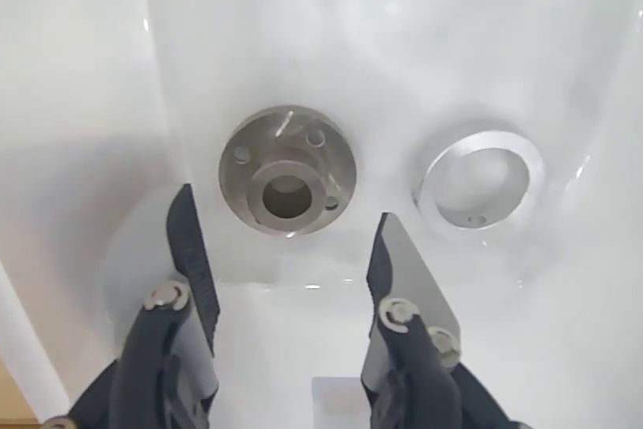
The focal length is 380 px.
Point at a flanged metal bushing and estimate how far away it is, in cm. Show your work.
Position in the image: (287, 168)
Edges: (219, 170), (355, 170)
Span in pixels = 355 - 219 = 136 px
Actual span ≈ 5.4 cm
Depth = focal length × actual span / span in pixels = 380 × 5.4 / 136 = 15.1 cm
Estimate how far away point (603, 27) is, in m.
0.13
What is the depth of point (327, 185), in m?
0.15
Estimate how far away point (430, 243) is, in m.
0.18
